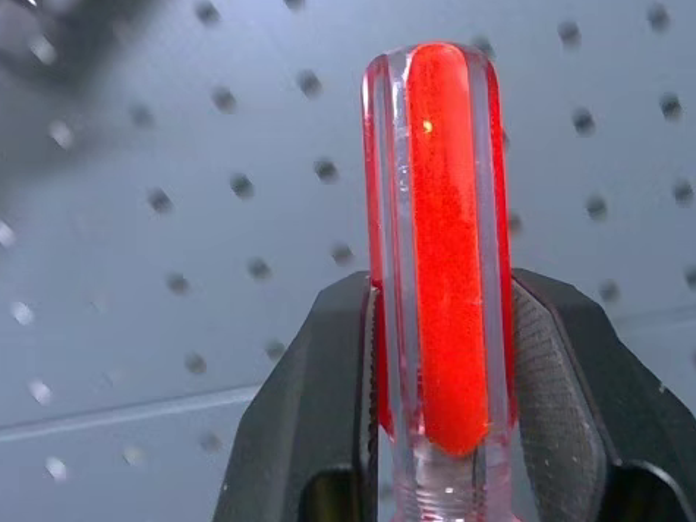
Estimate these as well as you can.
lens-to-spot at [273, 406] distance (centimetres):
7.0
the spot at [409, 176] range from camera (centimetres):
8.3
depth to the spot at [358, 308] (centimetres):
9.1
